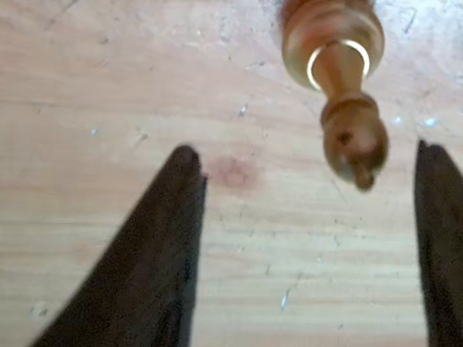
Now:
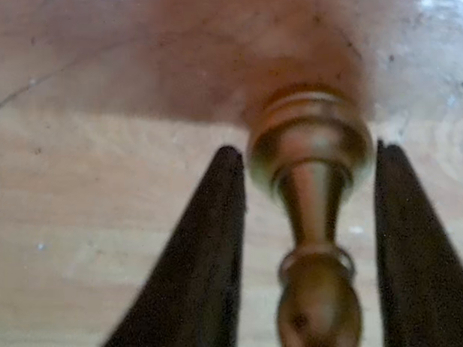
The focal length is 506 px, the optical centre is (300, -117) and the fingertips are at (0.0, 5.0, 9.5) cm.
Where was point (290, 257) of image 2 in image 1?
[330, 104]
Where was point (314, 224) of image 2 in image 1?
[347, 80]
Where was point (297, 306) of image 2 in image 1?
[343, 128]
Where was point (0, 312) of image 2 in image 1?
[48, 196]
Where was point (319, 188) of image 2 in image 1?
[351, 60]
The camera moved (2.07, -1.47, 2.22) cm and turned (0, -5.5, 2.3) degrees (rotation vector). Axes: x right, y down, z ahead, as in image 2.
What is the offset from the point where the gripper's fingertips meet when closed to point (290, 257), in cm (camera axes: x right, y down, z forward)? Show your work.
In image 1: (330, 104)
Lens distortion: small
Corrected for the turn = (330, 104) rotated by (0, 5.5, -2.3) degrees = (388, 104)
Parallax in y = 104 - 257 = -153 px
Pixels from centre = 104 - (-117) = 221 px
Depth = (focal length * move down - pixels from centre * move ahead) / parallax = (506 * (-1.47) - 221 * 2.22) / (-153) = (-743.82 - 490.62) / (-153) = -1234.44 / (-153) = 8.1 cm
Right of the camera: about -0.2 cm
Down from the camera: about 5.6 cm
Offset = (right, down, depth) - fingertips = (-0.2, 5.6, 8.1) - (0.0, 5.0, 9.5) = (-0.2, 0.6, -1.4) cm
Between the fingers? yes
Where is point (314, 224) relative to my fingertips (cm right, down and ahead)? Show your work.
In image 1: (347, 80)
Lens distortion: small
Corrected for the turn = (347, 80) rotated by (0, 5.5, -2.3) degrees = (405, 80)
Parallax in y = 80 - 224 = -144 px
Pixels from centre = 80 - (-117) = 197 px
Depth = (focal length * move down - pixels from centre * move ahead) / parallax = (506 * (-1.47) - 197 * 2.22) / (-144) = (-743.82 - 437.34) / (-144) = -1181.16 / (-144) = 8.2 cm
Right of the camera: about 0.2 cm
Down from the camera: about 5.2 cm
Offset = (right, down, depth) - fingertips = (0.2, 5.2, 8.2) - (0.0, 5.0, 9.5) = (0.2, 0.2, -1.3) cm
Between the fingers? yes
